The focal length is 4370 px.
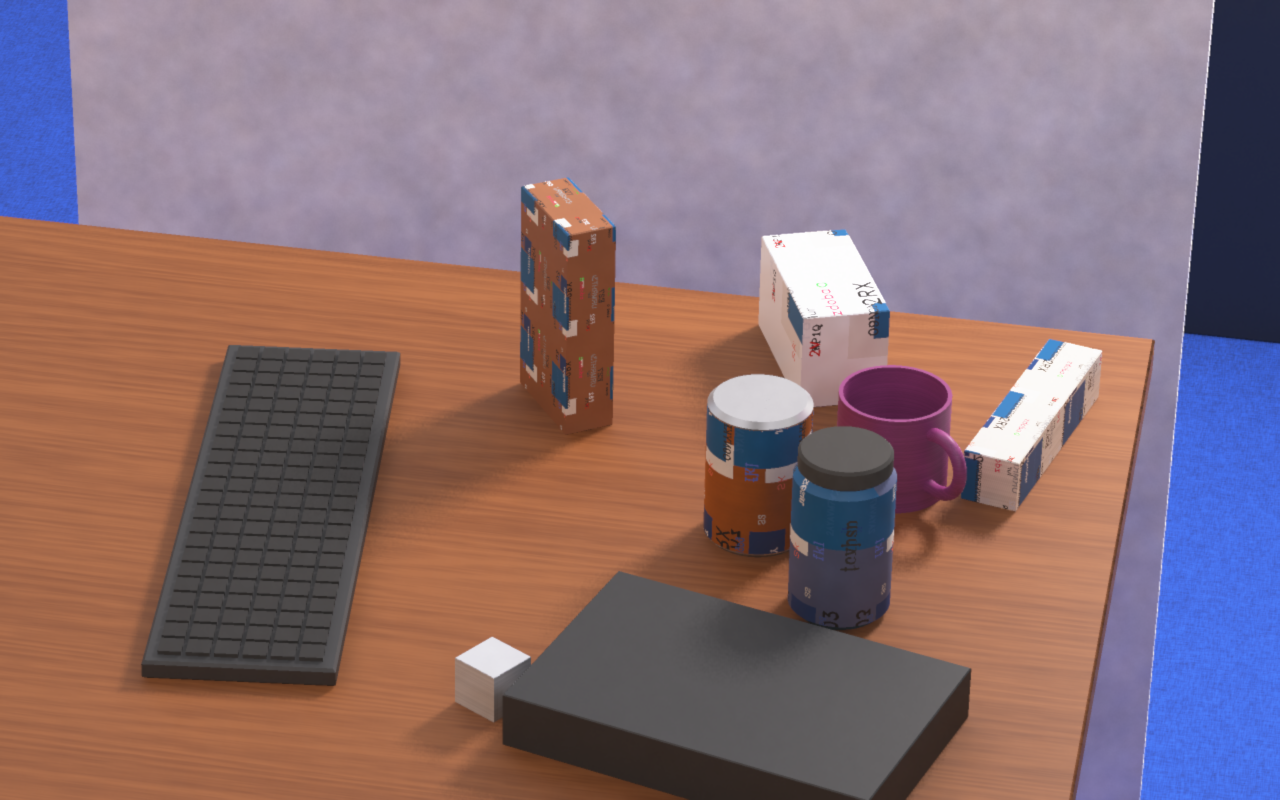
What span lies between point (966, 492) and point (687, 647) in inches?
13.01

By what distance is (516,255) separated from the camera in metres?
3.752

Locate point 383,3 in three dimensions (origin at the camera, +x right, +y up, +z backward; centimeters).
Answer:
(-21.5, 33.2, -365.7)

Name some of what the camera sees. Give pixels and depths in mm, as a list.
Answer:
- box (732, 701): 2836 mm
- can (753, 462): 3021 mm

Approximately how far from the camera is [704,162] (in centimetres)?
367.4

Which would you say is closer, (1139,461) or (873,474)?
(873,474)

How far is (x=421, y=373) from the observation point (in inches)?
129.12

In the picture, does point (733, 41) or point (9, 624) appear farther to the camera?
point (733, 41)

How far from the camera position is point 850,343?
10.580 ft

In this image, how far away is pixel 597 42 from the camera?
3637 mm

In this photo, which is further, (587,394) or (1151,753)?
(1151,753)

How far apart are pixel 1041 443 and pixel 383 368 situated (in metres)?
0.495

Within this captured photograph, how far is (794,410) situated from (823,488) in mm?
106

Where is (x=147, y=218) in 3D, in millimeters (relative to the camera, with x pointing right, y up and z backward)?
(-429, 158, -3803)

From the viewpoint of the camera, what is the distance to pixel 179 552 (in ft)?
9.938

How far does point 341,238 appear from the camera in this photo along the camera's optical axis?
12.391 feet

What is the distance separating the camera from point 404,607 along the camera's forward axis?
2999 mm

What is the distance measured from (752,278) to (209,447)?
0.711 metres
